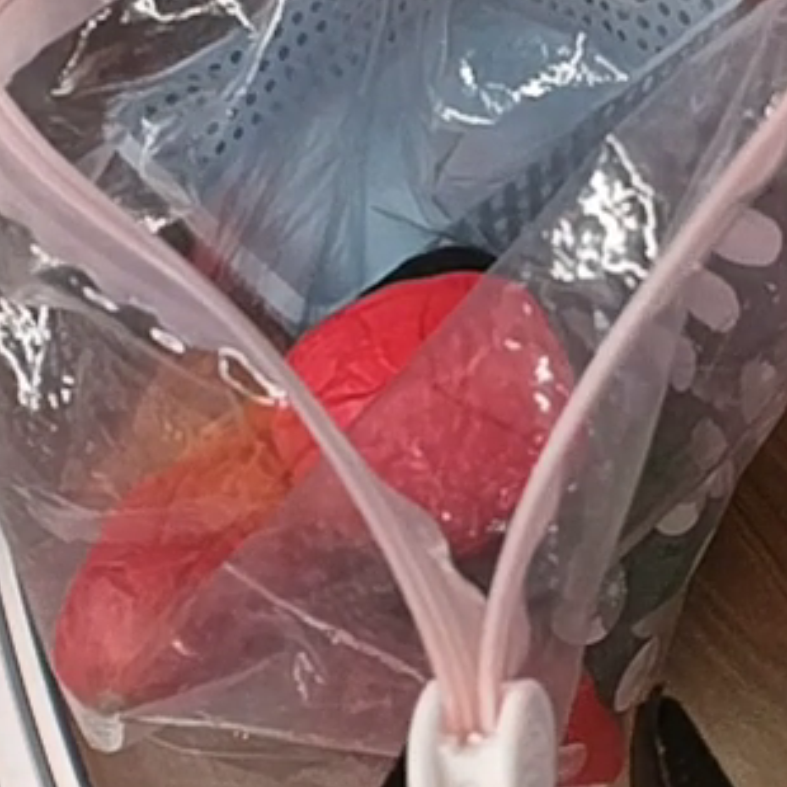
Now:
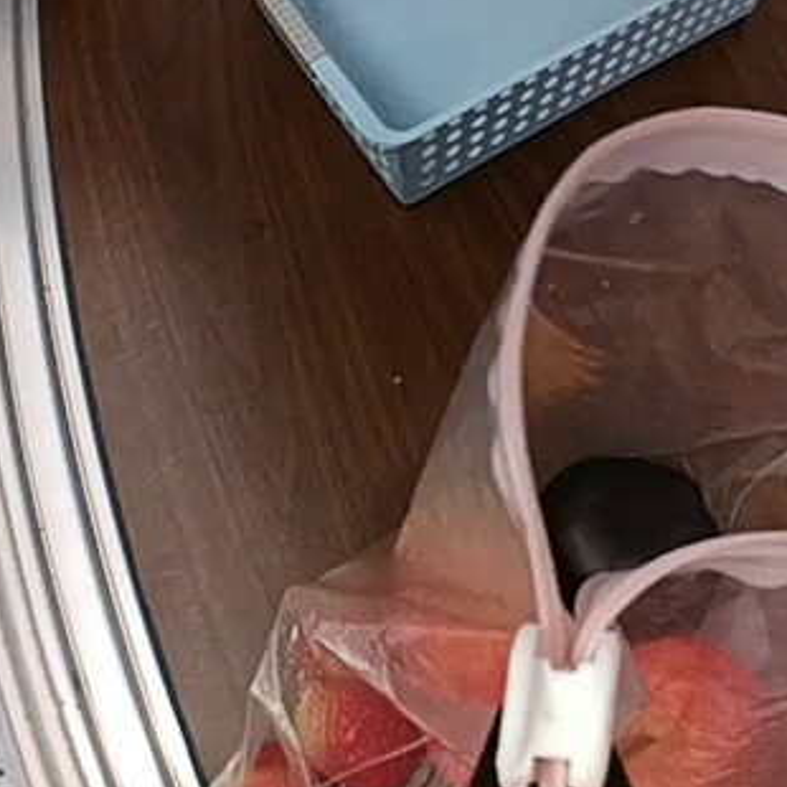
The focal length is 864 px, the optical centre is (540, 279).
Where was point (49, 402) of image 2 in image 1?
[3, 680]
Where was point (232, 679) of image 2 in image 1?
out of view
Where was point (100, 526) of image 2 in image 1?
out of view
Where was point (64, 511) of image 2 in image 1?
out of view
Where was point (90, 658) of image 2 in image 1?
out of view
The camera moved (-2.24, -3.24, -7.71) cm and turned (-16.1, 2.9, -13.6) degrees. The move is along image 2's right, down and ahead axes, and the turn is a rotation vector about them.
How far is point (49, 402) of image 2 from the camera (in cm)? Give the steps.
Same point in image 1: (3, 680)
Lens distortion: too large to triangulate
Depth by eye ≈ 39.3 cm
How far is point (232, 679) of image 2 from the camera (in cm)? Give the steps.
Same point in image 1: out of view, so can't triangulate
Depth by eye ≈ 35.5 cm
